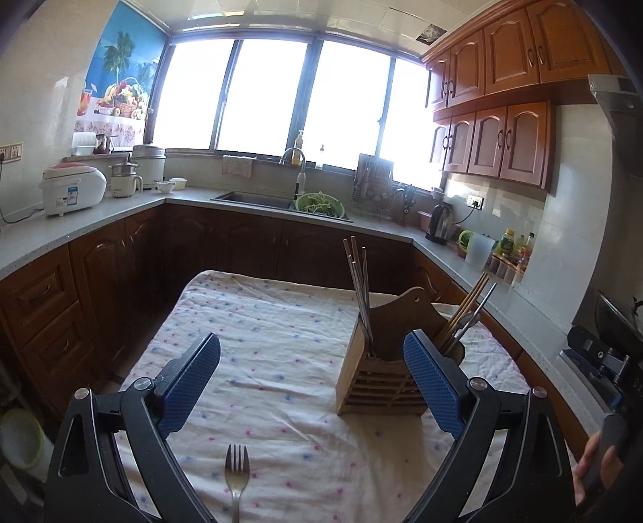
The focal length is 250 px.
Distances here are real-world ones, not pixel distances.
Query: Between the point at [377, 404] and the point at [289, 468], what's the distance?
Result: Somewhere around 14.7 centimetres.
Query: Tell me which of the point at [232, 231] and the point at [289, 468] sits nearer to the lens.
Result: the point at [289, 468]
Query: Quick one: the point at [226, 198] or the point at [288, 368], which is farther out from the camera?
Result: That would be the point at [226, 198].
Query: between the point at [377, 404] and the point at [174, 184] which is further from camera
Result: Probably the point at [174, 184].
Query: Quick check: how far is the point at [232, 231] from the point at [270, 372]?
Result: Roughly 103.9 centimetres in a straight line.
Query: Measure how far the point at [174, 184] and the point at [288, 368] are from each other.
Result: They're about 140.9 centimetres apart.
